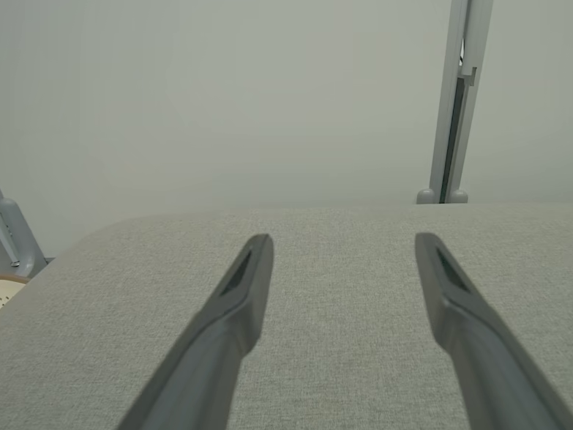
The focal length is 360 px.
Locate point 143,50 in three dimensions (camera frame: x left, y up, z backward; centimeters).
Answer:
(26.3, 30.9, -72.4)

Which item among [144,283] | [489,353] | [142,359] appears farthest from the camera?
[144,283]

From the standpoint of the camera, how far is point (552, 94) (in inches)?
24.99

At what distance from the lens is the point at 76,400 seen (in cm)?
26.9

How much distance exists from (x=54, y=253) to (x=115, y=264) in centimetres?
69.4

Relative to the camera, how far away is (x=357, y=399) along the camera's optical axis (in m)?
0.231

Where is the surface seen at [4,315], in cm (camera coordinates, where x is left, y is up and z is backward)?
(26.9, -9.7, -38.7)

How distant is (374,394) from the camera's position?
232 mm

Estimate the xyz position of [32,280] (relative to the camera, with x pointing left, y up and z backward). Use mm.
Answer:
(280, -74, -446)

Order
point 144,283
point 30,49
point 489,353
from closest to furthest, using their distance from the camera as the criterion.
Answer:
point 489,353, point 144,283, point 30,49

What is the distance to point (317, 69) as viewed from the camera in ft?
2.289

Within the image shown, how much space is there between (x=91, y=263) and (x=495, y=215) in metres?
0.484

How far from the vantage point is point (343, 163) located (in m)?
0.786

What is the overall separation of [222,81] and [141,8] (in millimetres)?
179

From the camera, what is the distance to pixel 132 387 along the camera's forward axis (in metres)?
0.270

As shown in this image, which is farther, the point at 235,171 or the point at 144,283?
the point at 235,171

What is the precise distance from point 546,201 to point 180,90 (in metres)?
0.825

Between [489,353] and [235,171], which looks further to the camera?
[235,171]

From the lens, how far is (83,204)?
0.913 m

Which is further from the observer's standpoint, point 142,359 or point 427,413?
point 142,359

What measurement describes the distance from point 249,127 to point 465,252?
54.2cm

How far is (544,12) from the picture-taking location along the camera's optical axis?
573mm

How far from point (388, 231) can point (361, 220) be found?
48 millimetres
